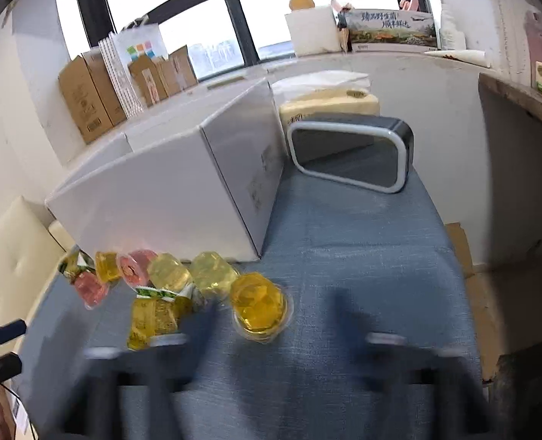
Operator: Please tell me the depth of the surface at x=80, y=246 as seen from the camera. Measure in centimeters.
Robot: ~25.8 cm
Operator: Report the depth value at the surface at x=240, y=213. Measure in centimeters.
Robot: ~16.9 cm
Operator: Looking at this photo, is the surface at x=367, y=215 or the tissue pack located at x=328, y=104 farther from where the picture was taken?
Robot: The tissue pack located at x=328, y=104
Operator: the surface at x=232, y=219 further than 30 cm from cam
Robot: No
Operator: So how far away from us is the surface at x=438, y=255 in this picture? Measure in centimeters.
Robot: ~15.2 cm
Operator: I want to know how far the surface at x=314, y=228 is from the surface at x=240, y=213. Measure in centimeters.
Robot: ~7.5 cm
